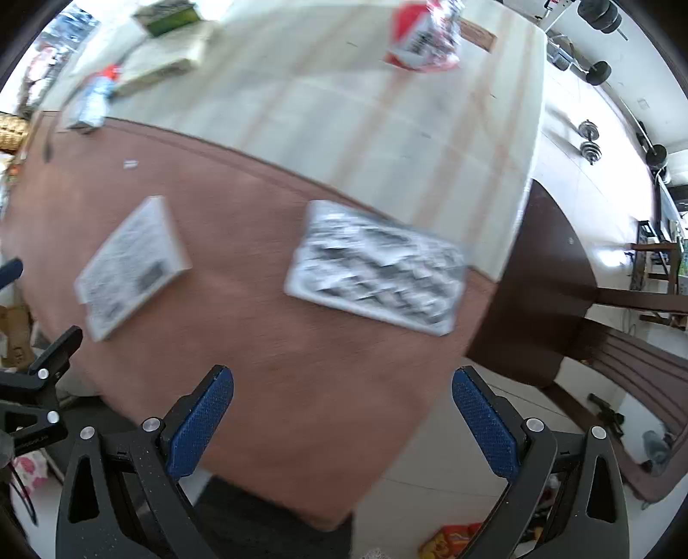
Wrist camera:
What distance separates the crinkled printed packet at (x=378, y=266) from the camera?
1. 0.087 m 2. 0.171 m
2.
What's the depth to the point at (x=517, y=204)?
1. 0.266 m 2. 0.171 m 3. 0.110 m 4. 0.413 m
2.
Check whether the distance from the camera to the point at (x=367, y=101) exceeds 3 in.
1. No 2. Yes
2.
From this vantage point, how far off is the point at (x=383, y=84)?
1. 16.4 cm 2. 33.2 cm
1.
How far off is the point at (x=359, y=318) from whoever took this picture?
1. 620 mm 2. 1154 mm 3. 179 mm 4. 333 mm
3.
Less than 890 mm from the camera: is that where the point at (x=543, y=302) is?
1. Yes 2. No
1.
